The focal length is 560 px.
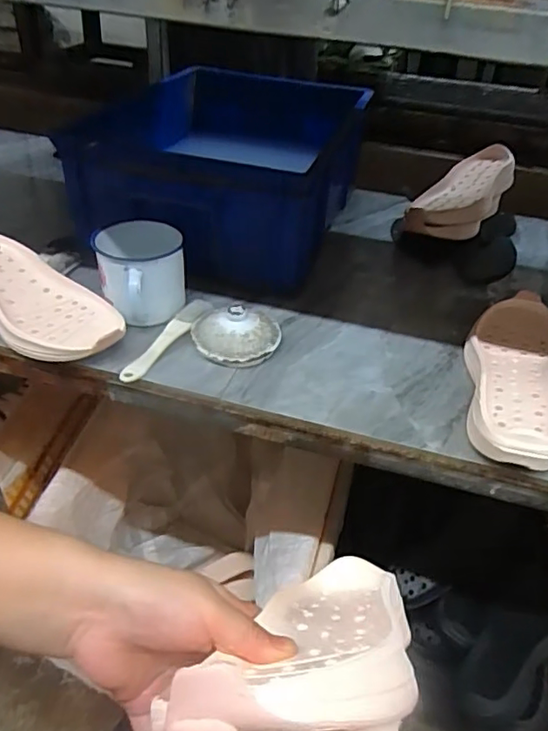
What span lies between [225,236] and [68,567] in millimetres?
502

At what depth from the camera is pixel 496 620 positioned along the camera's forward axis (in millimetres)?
921

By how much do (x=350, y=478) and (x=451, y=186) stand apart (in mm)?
552

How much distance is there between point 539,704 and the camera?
2.700 feet

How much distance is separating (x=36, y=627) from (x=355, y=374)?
415 millimetres

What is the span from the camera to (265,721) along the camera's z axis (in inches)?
8.27

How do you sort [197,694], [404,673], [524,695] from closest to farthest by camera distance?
[197,694] → [404,673] → [524,695]

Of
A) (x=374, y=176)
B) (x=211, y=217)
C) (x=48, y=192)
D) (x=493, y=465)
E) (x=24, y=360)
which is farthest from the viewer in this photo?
(x=374, y=176)

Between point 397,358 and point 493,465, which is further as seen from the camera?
point 397,358

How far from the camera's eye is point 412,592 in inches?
36.38

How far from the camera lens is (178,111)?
1145 mm

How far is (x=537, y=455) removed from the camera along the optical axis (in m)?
0.498

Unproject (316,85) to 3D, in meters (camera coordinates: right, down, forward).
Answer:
(0.079, -0.526, 1.023)

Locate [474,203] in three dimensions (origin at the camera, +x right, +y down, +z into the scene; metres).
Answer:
(0.315, -0.256, 0.859)

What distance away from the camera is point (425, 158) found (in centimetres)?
166.2

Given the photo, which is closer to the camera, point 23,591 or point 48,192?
point 23,591

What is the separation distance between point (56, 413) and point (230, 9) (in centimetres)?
127.0

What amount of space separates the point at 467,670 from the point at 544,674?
0.118 metres

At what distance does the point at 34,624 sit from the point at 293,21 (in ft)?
1.261

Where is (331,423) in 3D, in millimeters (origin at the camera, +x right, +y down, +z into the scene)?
(59, 58, 574)

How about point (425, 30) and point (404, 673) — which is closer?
point (404, 673)

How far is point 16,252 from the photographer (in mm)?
725

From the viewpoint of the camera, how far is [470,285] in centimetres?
86.9
